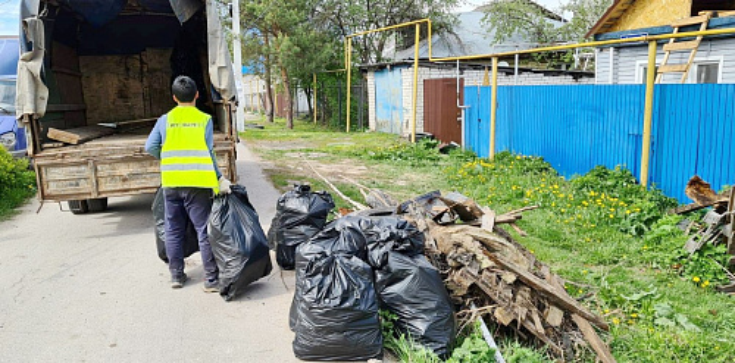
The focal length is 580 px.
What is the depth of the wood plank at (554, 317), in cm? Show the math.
Edges: (553, 305), (553, 326)
Physical size: about 14.4 cm
Size in the image = 326 - 305 = 21 px
Depth = focal length * physical size / size in the image = 580 * 14.4 / 21 = 397.7 cm
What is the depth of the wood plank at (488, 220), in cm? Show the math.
Edges: (489, 207), (486, 231)
Physical size: about 20.4 cm
Size in the image = sqrt((489 - 486)^2 + (231 - 207)^2) = 24 px
Depth = focal length * physical size / size in the image = 580 * 20.4 / 24 = 493.0 cm
